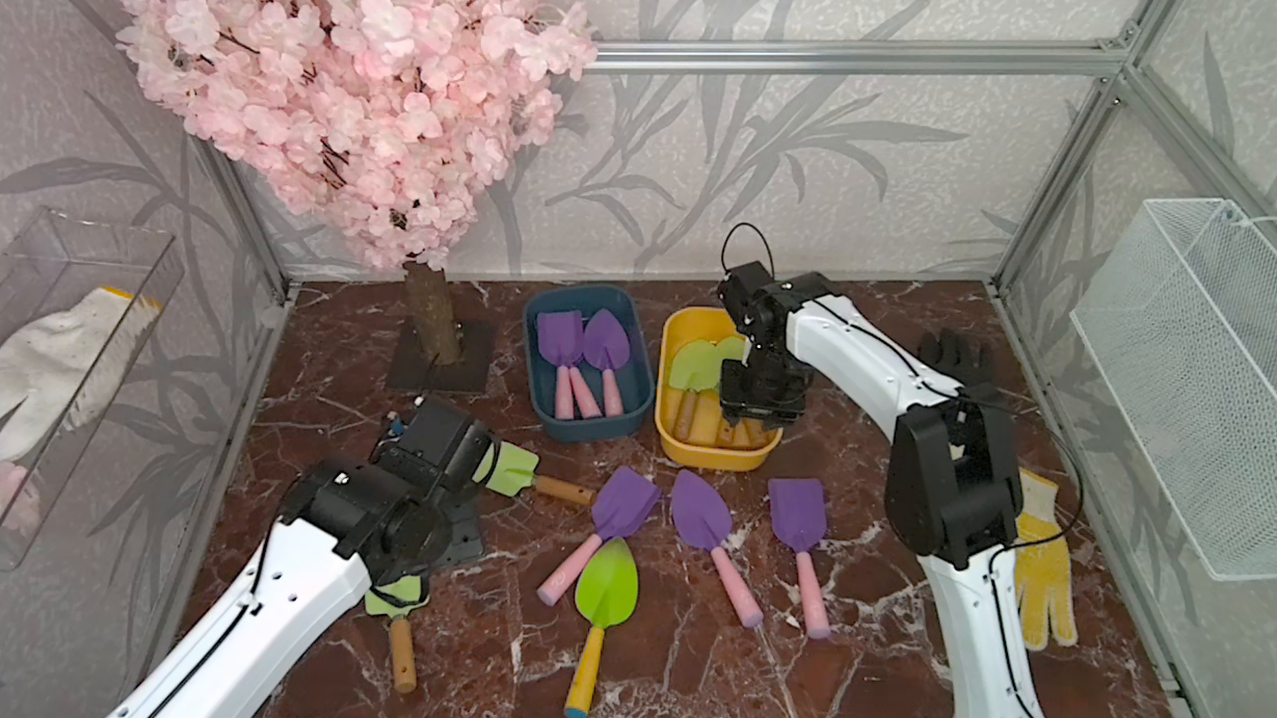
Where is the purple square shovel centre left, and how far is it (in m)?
(567, 357), 1.116 m
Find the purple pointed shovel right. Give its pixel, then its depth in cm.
(605, 339), 113.5 cm
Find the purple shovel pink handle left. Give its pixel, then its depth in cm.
(559, 335), 113.4 cm
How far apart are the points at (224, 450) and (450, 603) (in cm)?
43.3
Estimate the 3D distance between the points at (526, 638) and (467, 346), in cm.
43.6
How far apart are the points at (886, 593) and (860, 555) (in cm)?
5.2
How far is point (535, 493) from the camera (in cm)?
98.5
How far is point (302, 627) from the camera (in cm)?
46.9
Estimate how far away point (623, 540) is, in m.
0.932
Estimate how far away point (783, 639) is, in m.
0.871
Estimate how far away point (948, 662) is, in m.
0.669
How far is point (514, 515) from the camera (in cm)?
97.1
